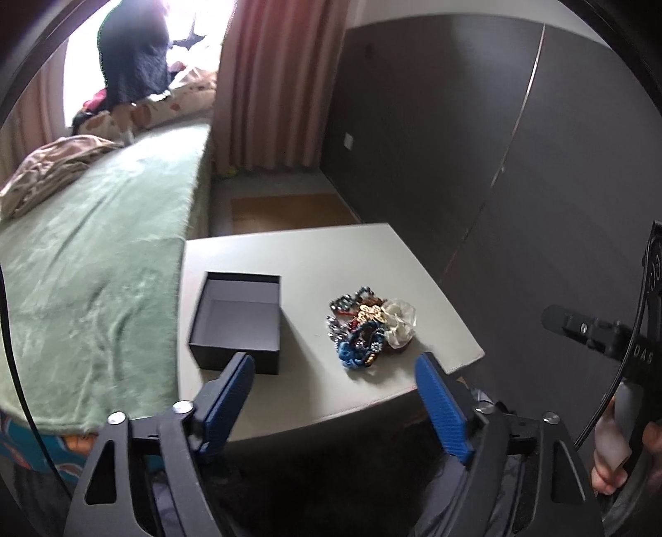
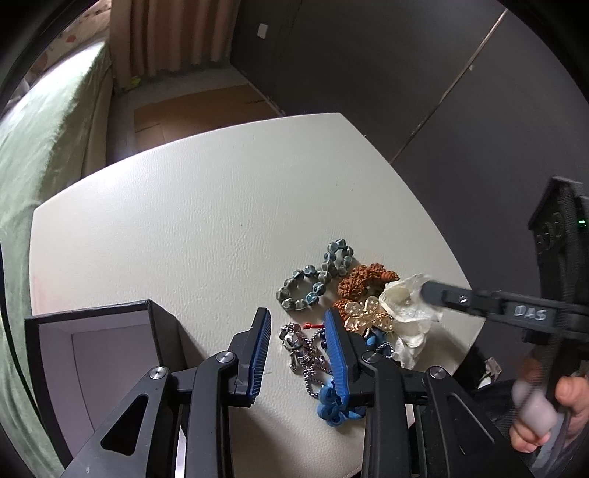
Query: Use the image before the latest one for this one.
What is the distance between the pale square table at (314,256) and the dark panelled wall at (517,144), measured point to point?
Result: 25.1 in
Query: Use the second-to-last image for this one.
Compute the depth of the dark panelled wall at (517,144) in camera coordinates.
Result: 18.8 in
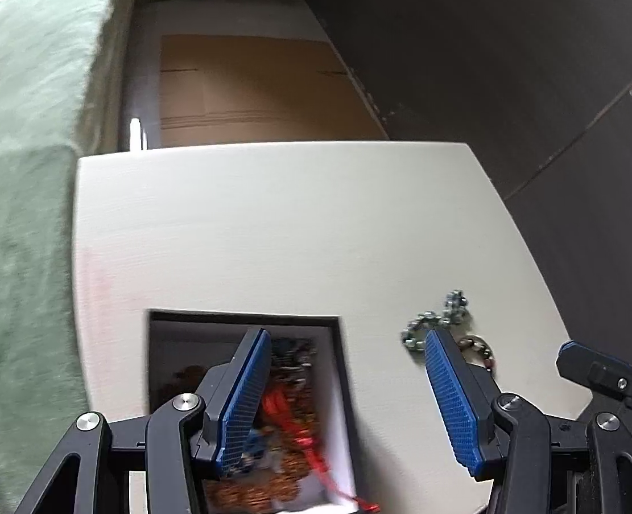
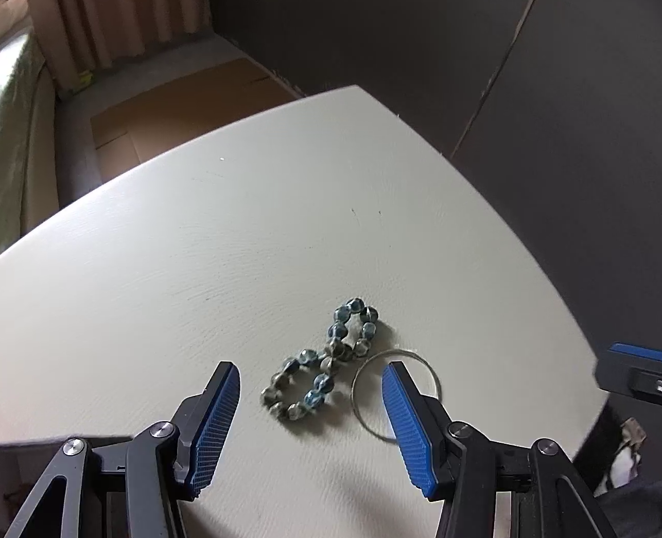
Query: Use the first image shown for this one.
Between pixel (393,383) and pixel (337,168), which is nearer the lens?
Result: Pixel (393,383)
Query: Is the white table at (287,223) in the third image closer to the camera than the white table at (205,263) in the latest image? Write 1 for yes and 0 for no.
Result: 0
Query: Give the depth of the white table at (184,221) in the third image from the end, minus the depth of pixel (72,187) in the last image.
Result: -20.6 in
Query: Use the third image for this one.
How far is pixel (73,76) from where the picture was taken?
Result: 11.1 in
